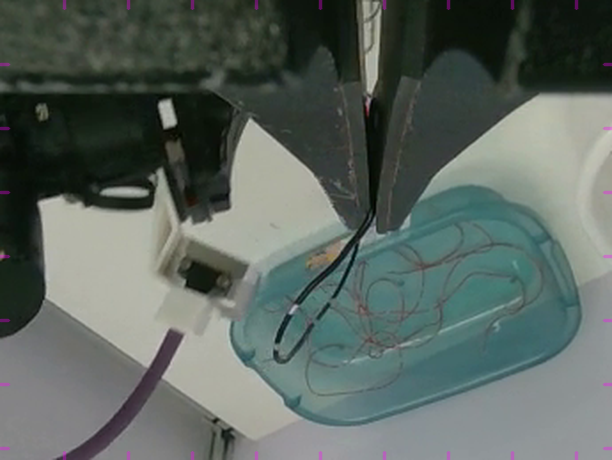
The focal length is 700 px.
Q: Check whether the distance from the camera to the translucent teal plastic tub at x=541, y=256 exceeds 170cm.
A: no
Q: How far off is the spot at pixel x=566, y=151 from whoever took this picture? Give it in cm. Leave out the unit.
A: 70.2
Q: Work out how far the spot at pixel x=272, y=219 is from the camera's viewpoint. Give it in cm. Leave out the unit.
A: 77.2
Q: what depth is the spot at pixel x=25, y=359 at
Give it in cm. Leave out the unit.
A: 87.2
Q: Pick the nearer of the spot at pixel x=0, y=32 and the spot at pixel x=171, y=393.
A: spot at pixel x=0, y=32
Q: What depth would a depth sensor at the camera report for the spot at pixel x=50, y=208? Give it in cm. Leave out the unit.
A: 78.1
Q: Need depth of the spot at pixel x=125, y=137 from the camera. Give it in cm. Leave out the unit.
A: 33.1
